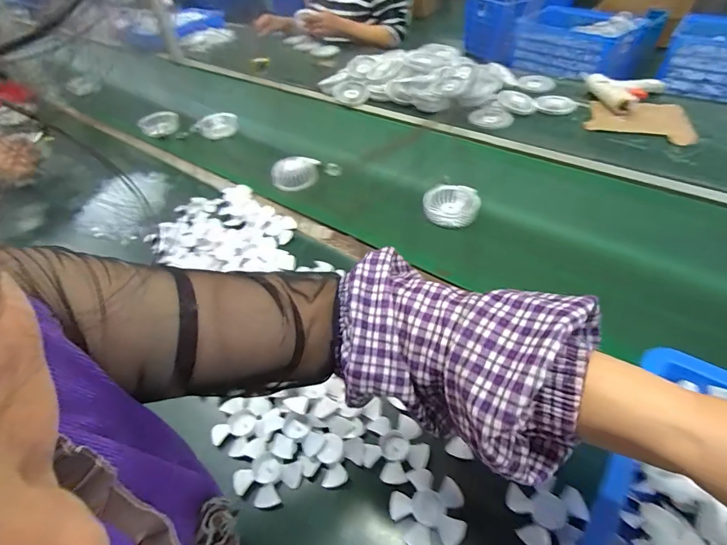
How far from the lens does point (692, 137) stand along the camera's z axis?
849mm

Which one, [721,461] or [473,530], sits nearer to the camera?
[721,461]

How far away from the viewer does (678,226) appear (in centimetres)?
68.2

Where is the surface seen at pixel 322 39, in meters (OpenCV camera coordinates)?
(-0.165, -0.936, 1.595)

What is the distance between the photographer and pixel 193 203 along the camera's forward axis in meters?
0.80

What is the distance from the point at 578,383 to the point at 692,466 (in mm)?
52

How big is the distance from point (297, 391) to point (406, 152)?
2.043 ft

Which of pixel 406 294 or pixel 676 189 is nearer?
pixel 406 294

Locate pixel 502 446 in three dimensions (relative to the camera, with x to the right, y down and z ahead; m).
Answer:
(0.075, 0.095, 0.215)

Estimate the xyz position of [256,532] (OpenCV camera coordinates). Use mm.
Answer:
(-107, 259, 395)

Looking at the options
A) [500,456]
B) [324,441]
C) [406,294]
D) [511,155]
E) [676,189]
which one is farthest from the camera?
[511,155]

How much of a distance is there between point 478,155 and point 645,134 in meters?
0.36

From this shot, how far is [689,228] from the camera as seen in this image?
67.7cm

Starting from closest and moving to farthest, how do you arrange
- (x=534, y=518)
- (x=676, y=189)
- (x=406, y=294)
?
(x=406, y=294), (x=534, y=518), (x=676, y=189)

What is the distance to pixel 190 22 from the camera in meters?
1.90

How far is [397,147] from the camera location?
0.95m

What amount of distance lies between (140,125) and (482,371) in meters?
1.16

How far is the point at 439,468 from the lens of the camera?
42.2 centimetres

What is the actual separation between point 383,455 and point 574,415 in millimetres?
280

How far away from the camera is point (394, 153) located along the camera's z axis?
919 mm

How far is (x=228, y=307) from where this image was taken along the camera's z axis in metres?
0.25

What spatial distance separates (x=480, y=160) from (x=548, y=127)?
22.4 cm

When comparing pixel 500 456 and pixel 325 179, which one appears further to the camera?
pixel 325 179
